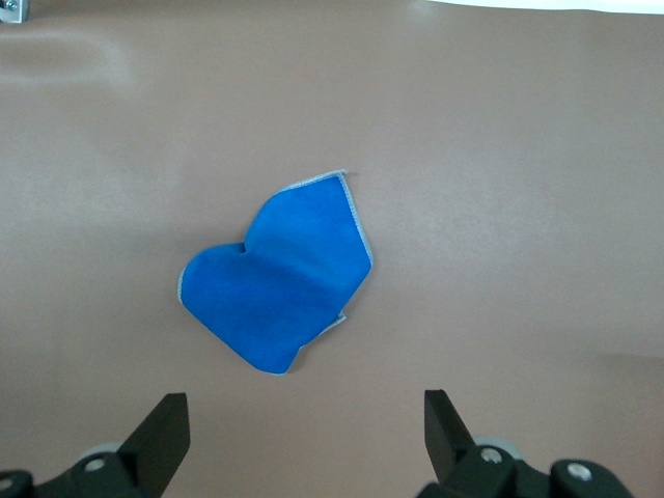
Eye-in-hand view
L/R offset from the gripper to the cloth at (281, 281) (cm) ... left by 4.4
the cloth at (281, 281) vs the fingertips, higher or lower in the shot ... higher
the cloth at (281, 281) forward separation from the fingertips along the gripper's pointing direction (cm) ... 27.9
